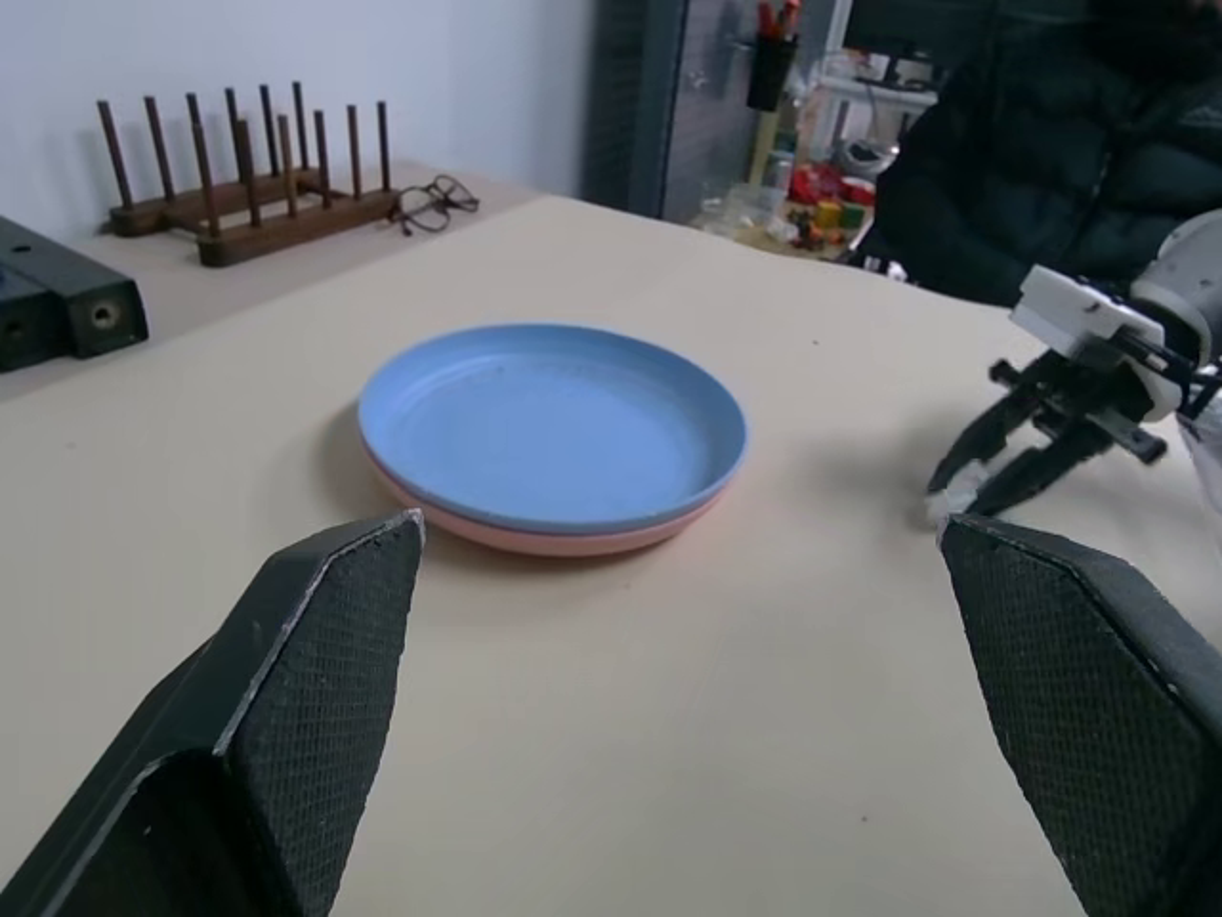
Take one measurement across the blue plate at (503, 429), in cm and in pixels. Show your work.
Real span ≈ 18.7 cm
Opposite edges: (361, 429), (745, 429)
Apparent span = 745 - 361 = 384 px
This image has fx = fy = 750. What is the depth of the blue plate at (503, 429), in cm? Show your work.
Depth = focal length * real span / apparent span = 750 * 18.7 / 384 = 36.5 cm
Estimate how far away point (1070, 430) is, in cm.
35.7
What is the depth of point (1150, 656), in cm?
6.5
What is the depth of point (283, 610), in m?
0.069
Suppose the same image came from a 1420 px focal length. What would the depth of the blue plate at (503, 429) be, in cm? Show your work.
Depth = focal length * real span / apparent span = 1420 * 18.7 / 384 = 69.2 cm
